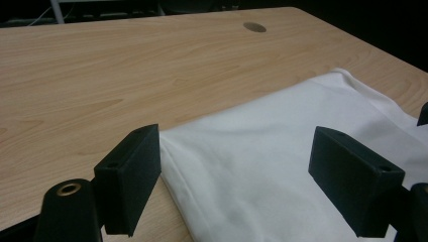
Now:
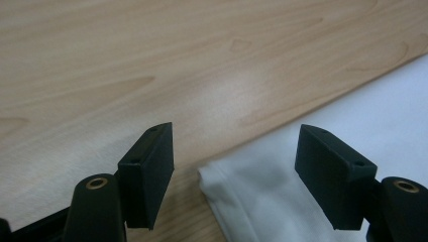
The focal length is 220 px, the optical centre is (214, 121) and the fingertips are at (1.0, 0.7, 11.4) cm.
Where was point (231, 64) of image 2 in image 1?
[173, 91]
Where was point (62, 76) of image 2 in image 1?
[65, 100]
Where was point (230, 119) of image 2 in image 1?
[169, 119]
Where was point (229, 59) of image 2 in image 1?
[172, 89]
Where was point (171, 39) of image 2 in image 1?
[134, 80]
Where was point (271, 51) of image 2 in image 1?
[200, 84]
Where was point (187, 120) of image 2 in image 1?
[142, 120]
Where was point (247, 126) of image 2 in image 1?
[180, 122]
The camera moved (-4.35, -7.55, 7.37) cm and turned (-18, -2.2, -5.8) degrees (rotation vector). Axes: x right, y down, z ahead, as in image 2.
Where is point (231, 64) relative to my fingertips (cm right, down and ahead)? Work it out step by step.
Match in image 1: (173, 91)
Lens distortion: small
Without the rotation = (173, 91) rotated by (18, 2.2, 5.8) degrees = (185, 11)
Parallax in y = 11 - 64 = -53 px
Pixels from centre = 11 - 121 = -110 px
Depth = (focal length * move down - pixels from centre * move ahead) / parallax = (220 * (-7.55) - (-110) * 7.37) / (-53) = (-1661 - (-810.7)) / (-53) = -850.3 / (-53) = 16.0 cm
Right of the camera = (x - centre x) * depth / focal length = (231 - 214) * 16.0 / 220 = 1.2 cm
Down from the camera = (y - centre y) * depth / focal length = (64 - 121) * 16.0 / 220 = -4.1 cm
From the fingertips = (right, down, depth) - fingertips = (1.2, -4.1, 16.0) - (1.0, 0.7, 11.4) = (0.2, -4.8, 4.6) cm
Would closing now pinch that exact spot? no
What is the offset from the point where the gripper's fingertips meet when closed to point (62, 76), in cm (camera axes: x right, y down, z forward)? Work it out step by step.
Match in image 1: (65, 100)
Lens distortion: small
Without the rotation = (65, 100) rotated by (18, 2.2, 5.8) degrees = (70, 11)
Parallax in y = 11 - 76 = -65 px
Pixels from centre = 11 - 121 = -110 px
Depth = (focal length * move down - pixels from centre * move ahead) / parallax = (220 * (-7.55) - (-110) * 7.37) / (-65) = (-1661 - (-810.7)) / (-65) = -850.3 / (-65) = 13.1 cm
Right of the camera: about -9.2 cm
Down from the camera: about -2.7 cm
From the fingertips = (right, down, depth) - fingertips = (-9.2, -2.7, 13.1) - (1.0, 0.7, 11.4) = (-10.2, -3.4, 1.7) cm
Would closing now pinch that exact spot? no
